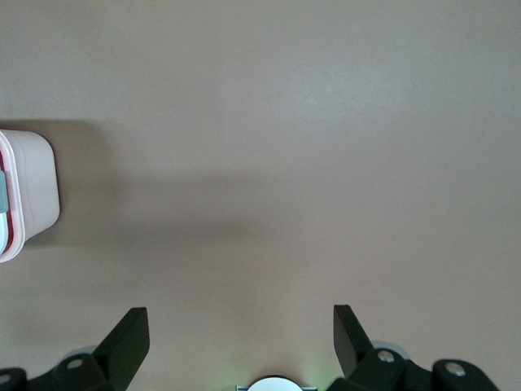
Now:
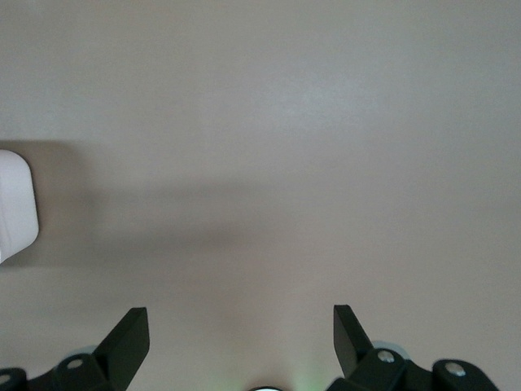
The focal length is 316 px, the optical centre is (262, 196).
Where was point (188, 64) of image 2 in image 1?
[211, 51]
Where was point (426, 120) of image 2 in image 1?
[451, 115]
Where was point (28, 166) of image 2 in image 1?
[51, 148]
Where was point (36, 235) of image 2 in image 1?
[57, 216]
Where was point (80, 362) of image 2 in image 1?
on the gripper
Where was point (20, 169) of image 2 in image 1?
[43, 150]
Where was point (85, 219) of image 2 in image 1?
[104, 202]
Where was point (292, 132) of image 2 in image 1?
[313, 123]
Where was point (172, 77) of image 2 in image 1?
[194, 64]
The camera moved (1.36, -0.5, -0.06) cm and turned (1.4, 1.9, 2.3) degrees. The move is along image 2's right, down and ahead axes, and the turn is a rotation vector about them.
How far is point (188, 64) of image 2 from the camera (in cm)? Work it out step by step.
In image 1: (211, 51)
Lens distortion: small
With the camera's turn undone = (211, 51) rotated by (-1.4, -1.9, -2.3) degrees = (195, 62)
Parallax in x = 195 - 188 = 7 px, too small to triangulate
Estimated depth ≈ 57.4 cm
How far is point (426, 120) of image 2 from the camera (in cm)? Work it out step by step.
In image 1: (451, 115)
Lens distortion: small
With the camera's turn undone = (451, 115) rotated by (-1.4, -1.9, -2.3) degrees = (433, 118)
Parallax in x = 433 - 426 = 7 px, too small to triangulate
Estimated depth ≈ 59.0 cm
